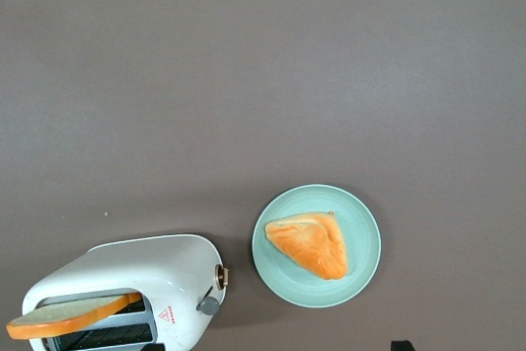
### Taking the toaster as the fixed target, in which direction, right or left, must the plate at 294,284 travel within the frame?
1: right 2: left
2

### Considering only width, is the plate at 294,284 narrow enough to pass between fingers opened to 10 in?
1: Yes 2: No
1

